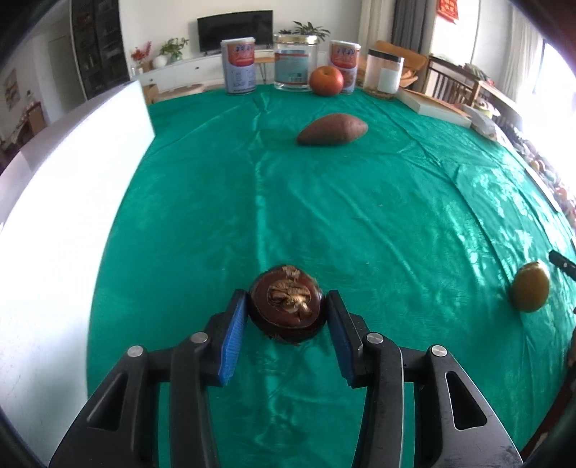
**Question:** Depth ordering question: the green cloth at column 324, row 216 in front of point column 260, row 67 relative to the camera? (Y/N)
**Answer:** Y.

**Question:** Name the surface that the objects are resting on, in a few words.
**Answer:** a table covered in green cloth

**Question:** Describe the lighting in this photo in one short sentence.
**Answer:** The scene is brightly lit, with strong daylight coming in from the right.

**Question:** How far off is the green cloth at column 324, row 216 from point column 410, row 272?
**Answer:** Estimated: 8.0 cm.

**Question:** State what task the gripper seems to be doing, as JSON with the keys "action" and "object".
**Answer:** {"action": "grasping", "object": "dark mangosteen"}

